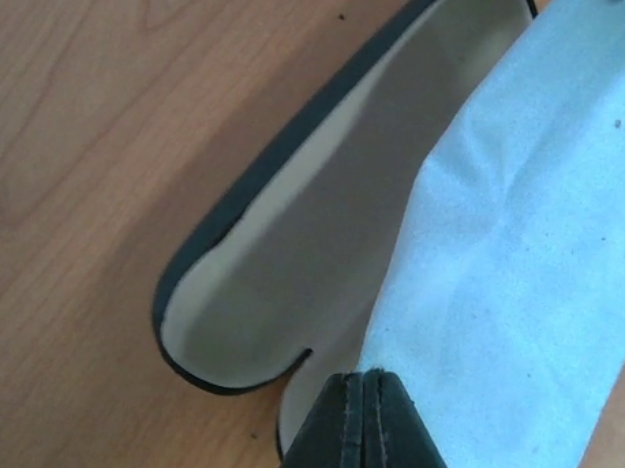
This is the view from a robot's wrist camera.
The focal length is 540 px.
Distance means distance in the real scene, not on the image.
The straight-line distance between pixel <287, 51> and pixel <92, 425> is 15.1 centimetres.
The distance from the camera to pixel <384, 97> is 15.9 centimetres.
Comparing pixel <491, 123> with pixel <378, 187>, the nearer to the camera is pixel <491, 123>.
